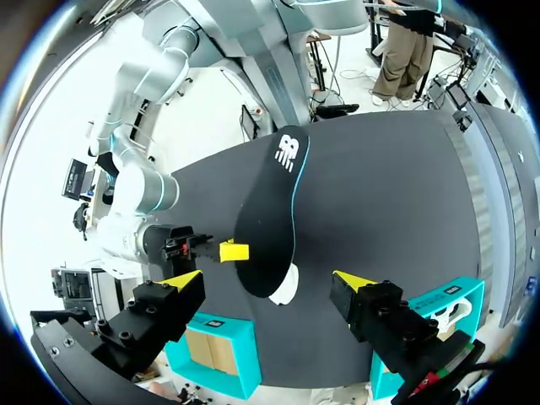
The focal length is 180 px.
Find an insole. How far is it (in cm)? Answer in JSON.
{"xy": [270, 210], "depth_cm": 24.1}
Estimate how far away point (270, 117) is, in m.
1.201
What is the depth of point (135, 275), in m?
1.666
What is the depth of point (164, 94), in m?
0.277
